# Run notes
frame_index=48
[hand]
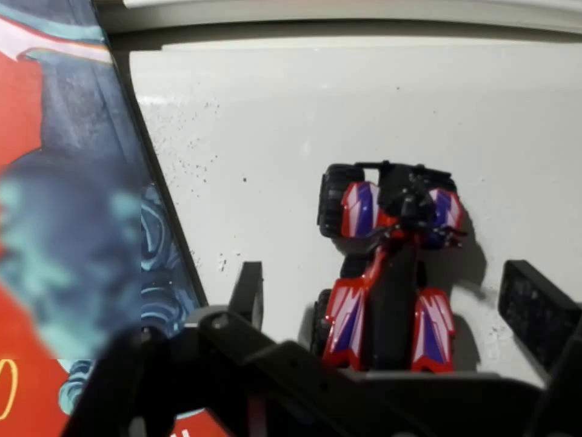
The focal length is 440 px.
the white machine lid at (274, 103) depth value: 201 mm
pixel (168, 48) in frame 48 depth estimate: 242 mm
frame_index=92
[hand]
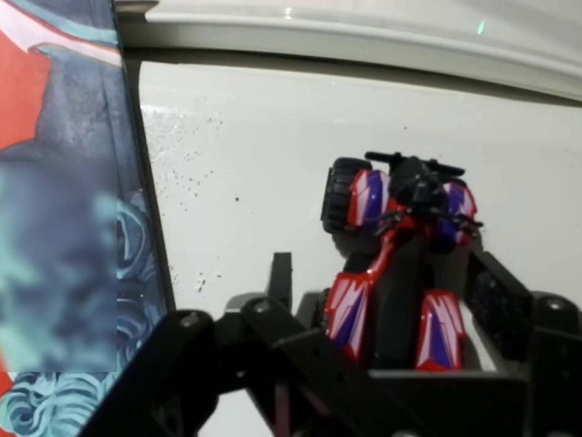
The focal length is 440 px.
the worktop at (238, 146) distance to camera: 195 mm
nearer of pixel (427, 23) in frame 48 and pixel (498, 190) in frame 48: pixel (498, 190) in frame 48
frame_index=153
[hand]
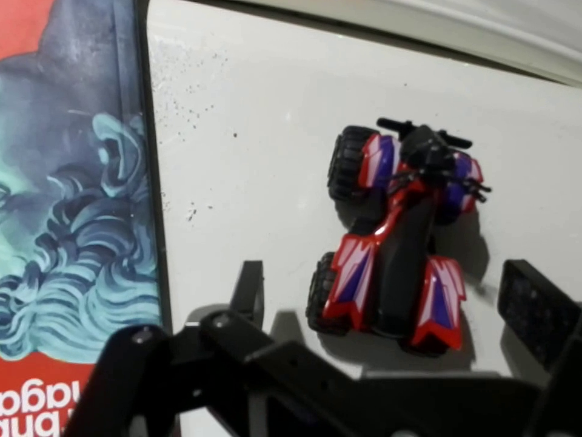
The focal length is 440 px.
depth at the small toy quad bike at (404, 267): 142 mm
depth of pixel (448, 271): 146 mm
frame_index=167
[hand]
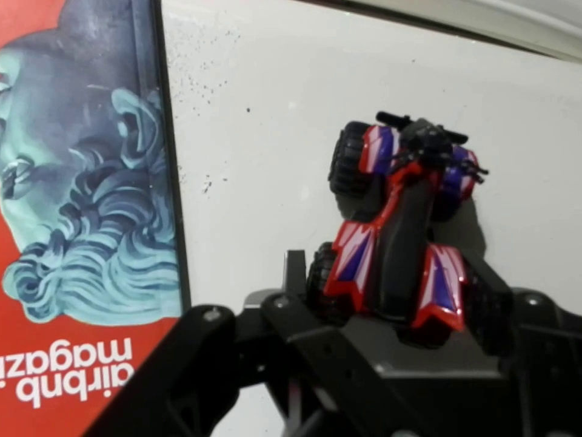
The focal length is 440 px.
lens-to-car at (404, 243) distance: 144 mm
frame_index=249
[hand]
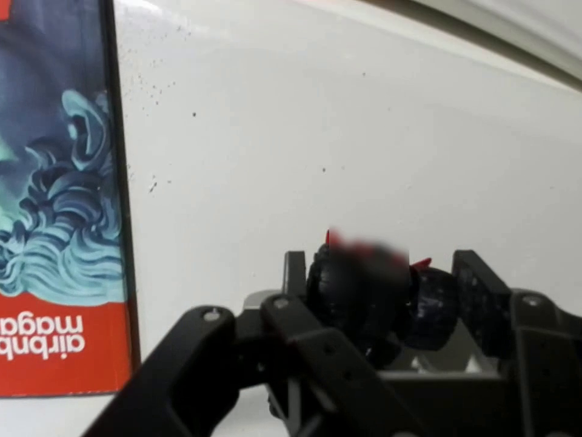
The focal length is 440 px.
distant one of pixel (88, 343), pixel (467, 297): pixel (88, 343)
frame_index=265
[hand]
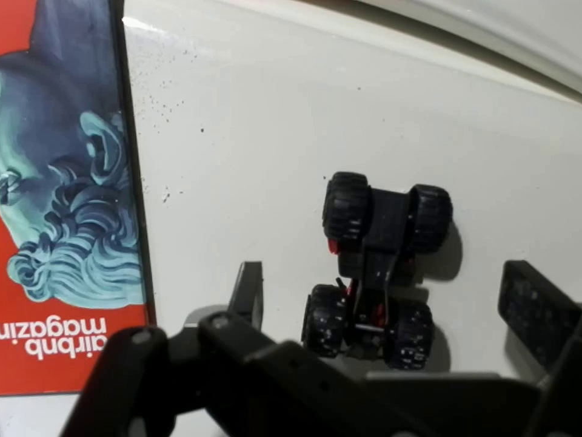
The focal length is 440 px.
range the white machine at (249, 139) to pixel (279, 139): 15 mm
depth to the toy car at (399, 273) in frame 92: 146 mm
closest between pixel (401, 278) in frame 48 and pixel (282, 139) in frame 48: pixel (401, 278) in frame 48
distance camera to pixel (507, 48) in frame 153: 233 mm
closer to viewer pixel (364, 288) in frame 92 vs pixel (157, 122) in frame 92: pixel (364, 288) in frame 92
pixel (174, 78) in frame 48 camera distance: 203 mm
